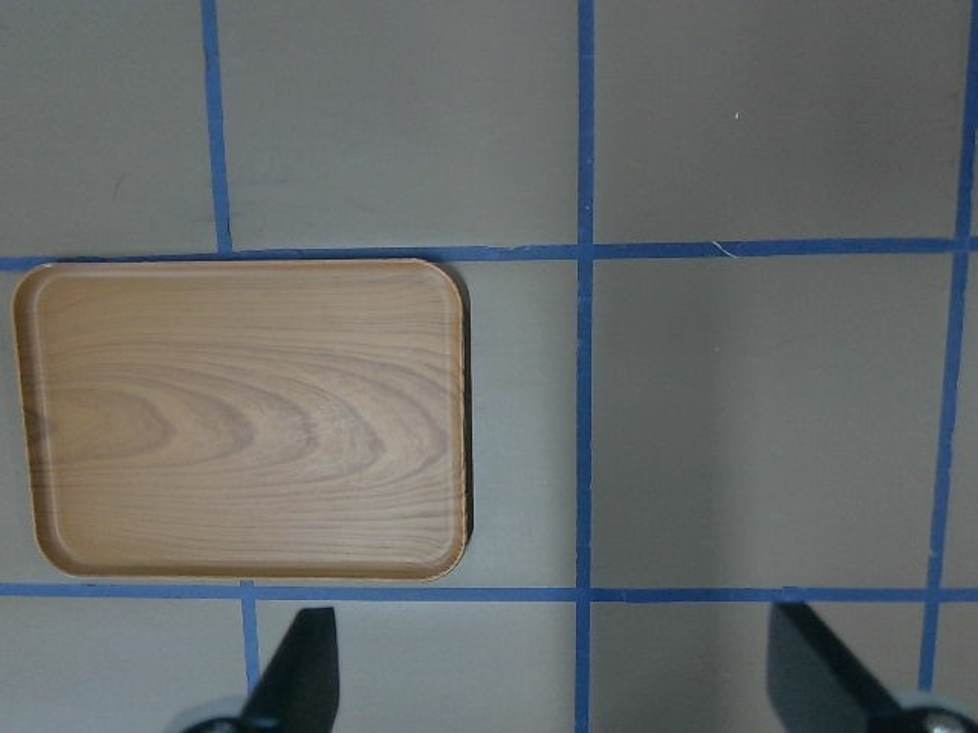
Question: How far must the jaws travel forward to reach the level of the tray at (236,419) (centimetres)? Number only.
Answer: 33.3

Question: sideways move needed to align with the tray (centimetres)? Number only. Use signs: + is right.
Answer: -19.4

